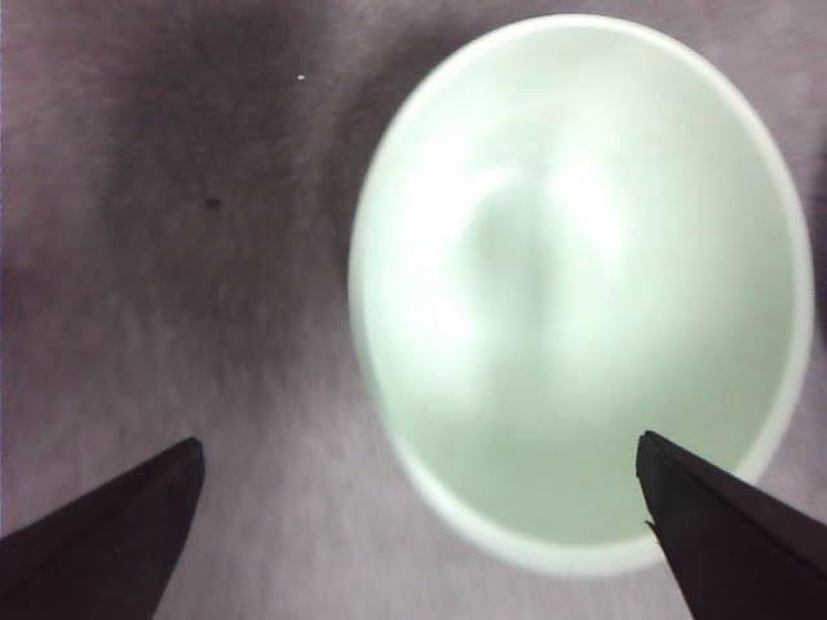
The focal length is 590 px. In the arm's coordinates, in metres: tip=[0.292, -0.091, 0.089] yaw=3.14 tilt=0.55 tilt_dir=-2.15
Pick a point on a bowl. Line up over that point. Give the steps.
Bowl: at (582, 265)
Where the gripper would land: (359, 422)
Error right in the image ≈ 0.080 m
Error up in the image ≈ 0.054 m
Image right, in the arm's axes = (cos(yaw), sin(yaw)) = (cos(3.14), sin(3.14)) = (-1.000, 0.002)
Image up, in the arm's axes = (-sin(yaw), cos(yaw)) = (-0.002, -1.000)
Move = error right · image right + error up · image up = 0.080 · (-1.000, 0.002) + 0.054 · (-0.002, -1.000) = (-0.080, -0.054) m
Goal = tip + move = (0.292, -0.091) + (-0.080, -0.054) = (0.212, -0.145) m
Distance to move = √((-0.080)² + (-0.054)²) = 0.097 m
Lined up already (within 0.02 m)? 0.097 ≥ 0.02, so no
